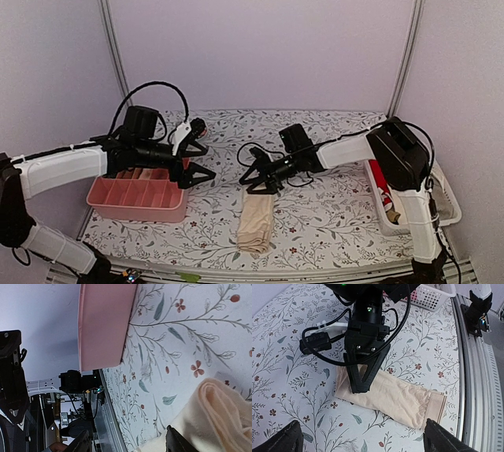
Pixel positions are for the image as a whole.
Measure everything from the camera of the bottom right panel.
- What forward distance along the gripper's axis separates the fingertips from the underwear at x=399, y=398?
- Looks like 0.163 metres.
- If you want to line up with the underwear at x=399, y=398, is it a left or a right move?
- Right.
